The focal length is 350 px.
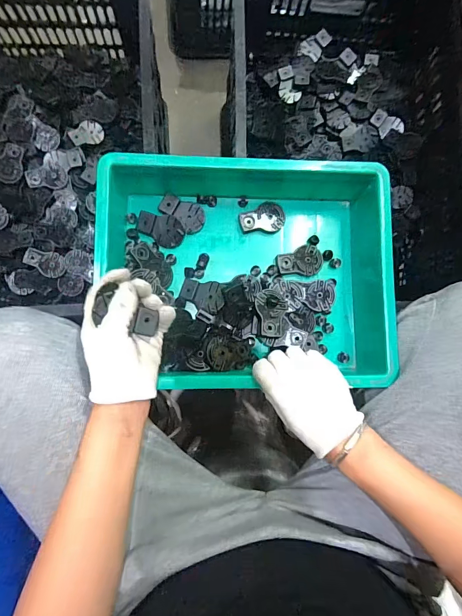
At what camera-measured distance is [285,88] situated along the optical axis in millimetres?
626

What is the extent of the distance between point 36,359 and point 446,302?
0.422 metres

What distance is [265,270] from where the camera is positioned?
1.524 feet

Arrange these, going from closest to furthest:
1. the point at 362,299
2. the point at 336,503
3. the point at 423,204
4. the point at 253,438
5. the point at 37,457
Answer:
1. the point at 37,457
2. the point at 336,503
3. the point at 362,299
4. the point at 423,204
5. the point at 253,438

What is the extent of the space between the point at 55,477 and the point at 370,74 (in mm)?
773

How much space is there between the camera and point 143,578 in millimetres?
337

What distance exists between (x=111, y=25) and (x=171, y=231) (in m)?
0.442

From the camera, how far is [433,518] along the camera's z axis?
31.4cm

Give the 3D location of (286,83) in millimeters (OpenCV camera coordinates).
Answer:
(100, -407, 626)

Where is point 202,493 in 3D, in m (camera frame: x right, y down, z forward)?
(-0.035, 0.223, 0.416)

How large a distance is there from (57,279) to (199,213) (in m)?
0.282

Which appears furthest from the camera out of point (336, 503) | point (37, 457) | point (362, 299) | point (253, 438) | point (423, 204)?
point (253, 438)

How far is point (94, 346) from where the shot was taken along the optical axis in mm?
326

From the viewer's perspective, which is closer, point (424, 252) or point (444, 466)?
point (444, 466)

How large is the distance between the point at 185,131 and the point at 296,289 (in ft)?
1.808

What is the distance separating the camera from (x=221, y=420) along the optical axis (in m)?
0.732

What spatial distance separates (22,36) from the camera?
60.1 centimetres

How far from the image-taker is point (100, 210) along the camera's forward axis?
0.389 meters

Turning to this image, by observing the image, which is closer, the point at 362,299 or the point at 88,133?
the point at 362,299

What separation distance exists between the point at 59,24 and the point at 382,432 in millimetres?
807

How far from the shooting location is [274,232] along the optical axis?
18.54 inches

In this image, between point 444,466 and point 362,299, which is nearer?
point 444,466

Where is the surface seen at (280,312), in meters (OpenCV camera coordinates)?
(0.063, 0.006, 0.446)
